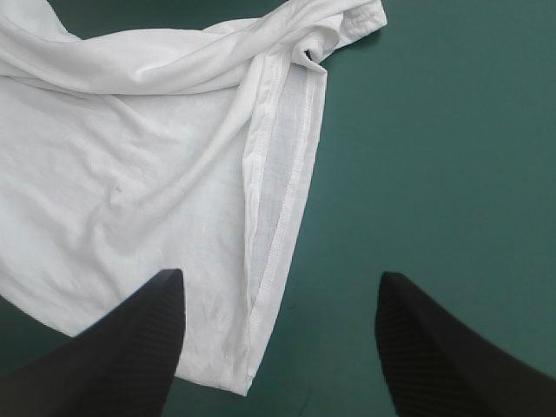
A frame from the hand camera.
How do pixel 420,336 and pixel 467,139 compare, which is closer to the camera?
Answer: Pixel 420,336 sits closer.
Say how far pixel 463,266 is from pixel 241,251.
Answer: Estimated: 179 mm.
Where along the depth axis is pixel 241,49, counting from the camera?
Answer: Looks like 374 mm.
